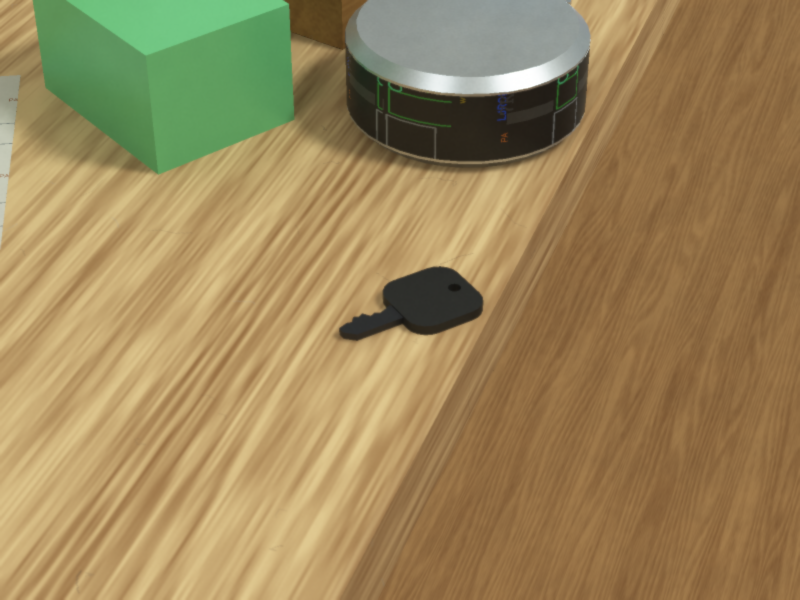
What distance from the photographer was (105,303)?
0.509 metres

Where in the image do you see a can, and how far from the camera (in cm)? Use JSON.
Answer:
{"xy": [467, 77], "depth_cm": 54.9}

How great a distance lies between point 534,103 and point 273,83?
9.2 centimetres

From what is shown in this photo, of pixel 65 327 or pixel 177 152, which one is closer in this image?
pixel 65 327

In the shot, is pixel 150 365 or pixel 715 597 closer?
pixel 150 365

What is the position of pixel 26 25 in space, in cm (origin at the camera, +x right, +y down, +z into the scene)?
(-14.5, -10.7, 65.3)

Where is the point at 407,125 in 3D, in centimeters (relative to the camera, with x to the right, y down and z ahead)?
(0.3, -5.8, 56.1)

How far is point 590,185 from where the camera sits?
2199mm

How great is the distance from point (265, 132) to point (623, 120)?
178.9 cm

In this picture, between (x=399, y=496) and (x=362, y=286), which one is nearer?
(x=399, y=496)

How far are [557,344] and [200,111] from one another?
1.392 metres

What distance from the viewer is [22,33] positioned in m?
0.648

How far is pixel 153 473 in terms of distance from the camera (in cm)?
44.8

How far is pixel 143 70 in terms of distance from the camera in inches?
21.45

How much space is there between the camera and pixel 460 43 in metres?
0.567

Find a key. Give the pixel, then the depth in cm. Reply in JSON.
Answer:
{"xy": [420, 305], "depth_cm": 50.2}

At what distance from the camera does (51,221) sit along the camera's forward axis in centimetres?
54.4

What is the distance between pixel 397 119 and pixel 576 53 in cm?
6.5

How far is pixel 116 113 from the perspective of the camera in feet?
1.883
